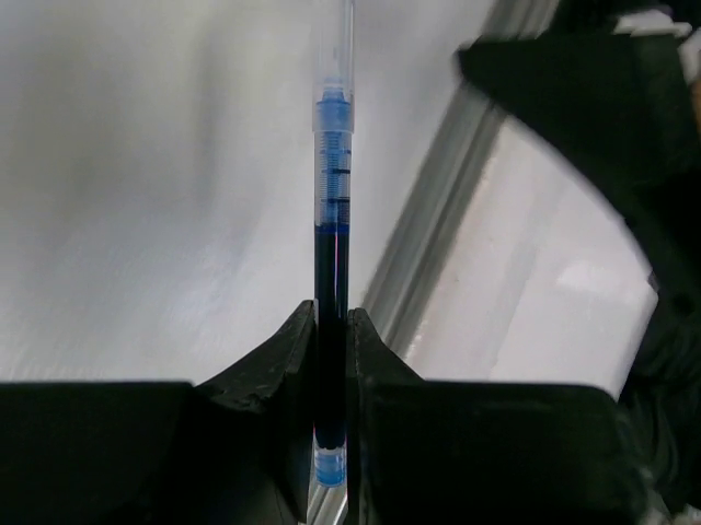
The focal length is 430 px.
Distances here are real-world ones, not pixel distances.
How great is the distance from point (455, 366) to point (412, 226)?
0.155 m

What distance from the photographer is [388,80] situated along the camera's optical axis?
0.294 meters

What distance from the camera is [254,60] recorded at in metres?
0.233

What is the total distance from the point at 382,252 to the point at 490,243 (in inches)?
5.17

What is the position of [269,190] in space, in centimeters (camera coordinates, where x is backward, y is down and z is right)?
(-25.7, -4.5, -4.8)

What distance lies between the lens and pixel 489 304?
42.7 centimetres

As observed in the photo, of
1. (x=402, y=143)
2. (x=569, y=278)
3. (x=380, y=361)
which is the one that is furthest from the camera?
(x=569, y=278)

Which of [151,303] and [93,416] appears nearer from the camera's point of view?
[93,416]

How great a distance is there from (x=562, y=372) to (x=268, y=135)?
52.9 centimetres

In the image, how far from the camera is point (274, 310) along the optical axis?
0.909 ft

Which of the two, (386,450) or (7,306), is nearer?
(386,450)

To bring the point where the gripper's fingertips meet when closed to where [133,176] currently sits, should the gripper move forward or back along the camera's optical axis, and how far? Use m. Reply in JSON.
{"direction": "forward", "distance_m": 0.059}

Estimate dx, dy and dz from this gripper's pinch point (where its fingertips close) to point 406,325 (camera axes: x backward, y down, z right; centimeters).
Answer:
(-21.5, 3.3, 5.4)

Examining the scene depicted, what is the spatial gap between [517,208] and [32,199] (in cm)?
38.4

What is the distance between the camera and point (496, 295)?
1.419 ft

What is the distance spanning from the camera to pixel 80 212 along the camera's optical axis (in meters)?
0.198

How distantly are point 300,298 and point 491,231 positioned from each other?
207mm

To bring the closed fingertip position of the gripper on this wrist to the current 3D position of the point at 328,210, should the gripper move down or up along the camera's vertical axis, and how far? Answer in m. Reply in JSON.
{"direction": "up", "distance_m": 0.032}

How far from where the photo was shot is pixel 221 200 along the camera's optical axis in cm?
24.0

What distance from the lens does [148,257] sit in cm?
22.2

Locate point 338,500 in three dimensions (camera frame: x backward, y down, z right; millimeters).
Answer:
(-343, 188, -9)

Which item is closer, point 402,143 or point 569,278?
point 402,143

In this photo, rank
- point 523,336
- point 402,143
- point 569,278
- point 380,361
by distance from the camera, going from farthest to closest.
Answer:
point 569,278 > point 523,336 > point 402,143 > point 380,361

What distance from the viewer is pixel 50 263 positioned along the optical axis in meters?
0.195

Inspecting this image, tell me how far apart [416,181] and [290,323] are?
0.237m

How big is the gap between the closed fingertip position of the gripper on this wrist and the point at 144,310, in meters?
0.128

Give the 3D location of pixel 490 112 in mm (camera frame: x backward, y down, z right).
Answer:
(-367, -132, 120)
